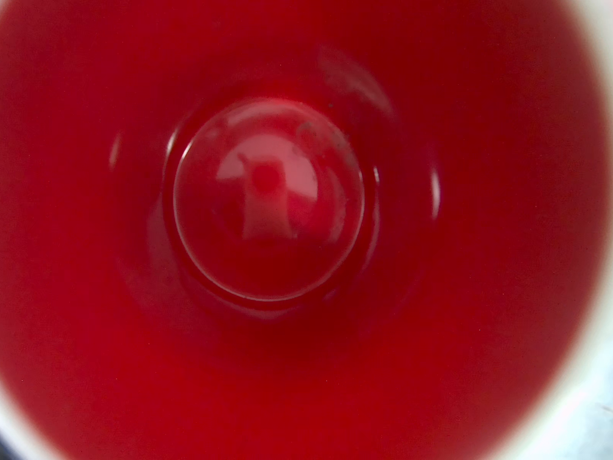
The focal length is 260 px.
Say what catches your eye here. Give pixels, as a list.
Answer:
- red-lined cup (267, 199)

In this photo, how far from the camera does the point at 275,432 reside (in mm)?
62

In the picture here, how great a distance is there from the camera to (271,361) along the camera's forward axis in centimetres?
8.8

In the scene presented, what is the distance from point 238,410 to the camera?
0.066m

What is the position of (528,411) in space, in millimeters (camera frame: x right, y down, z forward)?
(37, 29, 50)

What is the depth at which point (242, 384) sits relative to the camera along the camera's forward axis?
0.075 m

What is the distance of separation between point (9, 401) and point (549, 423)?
9.0 cm

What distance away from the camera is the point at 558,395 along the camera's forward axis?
5.0 centimetres

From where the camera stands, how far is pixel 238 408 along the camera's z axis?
6.7 cm

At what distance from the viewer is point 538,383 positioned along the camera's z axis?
0.052m

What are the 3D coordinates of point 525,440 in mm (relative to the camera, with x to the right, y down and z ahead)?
(35, 32, 48)

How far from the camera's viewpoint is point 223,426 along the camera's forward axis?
61 mm
